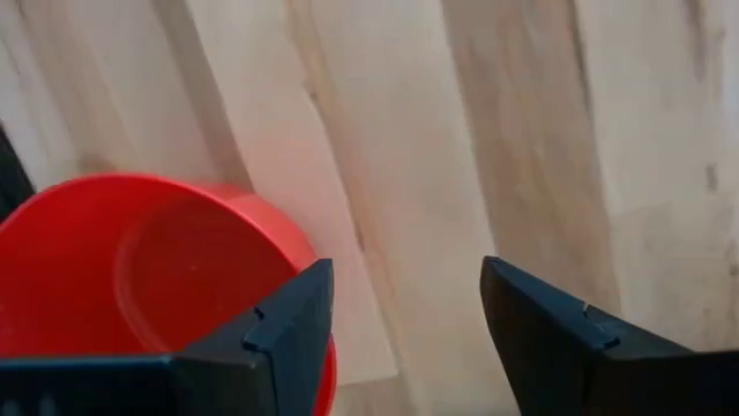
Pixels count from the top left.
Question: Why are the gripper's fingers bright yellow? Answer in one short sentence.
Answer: The gripper's fingers are not yellow; they are dark, close to black.

Question: Which is nearest the camera out of pixel x=71, y=318 and pixel x=546, y=22?
Answer: Pixel x=546, y=22

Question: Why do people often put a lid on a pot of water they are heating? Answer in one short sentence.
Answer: A lid keeps the heat in so the water boils sooner.

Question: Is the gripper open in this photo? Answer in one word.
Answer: Yes

Question: Which object has the greater depth, pixel x=582, y=180 or the red bowl at x=137, y=266?
Answer: The red bowl at x=137, y=266

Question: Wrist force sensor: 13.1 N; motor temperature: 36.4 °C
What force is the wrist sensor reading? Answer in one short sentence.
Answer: The wrist force sensor reads 13.1 N.

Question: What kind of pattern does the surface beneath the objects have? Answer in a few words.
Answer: Wood grain in planks

